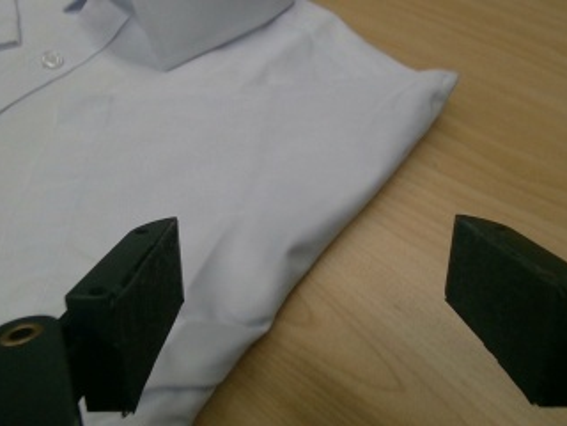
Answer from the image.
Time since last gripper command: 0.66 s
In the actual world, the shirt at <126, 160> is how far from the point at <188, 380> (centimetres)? Somewhere around 11.1 cm.
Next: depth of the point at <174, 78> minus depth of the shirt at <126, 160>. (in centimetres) About 3.2 cm further away.
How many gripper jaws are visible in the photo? Two gripper jaws are visible.
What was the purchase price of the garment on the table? The price of the garment cannot be determined from the photo.
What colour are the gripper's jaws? The gripper's jaws are black.
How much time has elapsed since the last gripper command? The time elapsed since the last gripper command is 0.66 s.
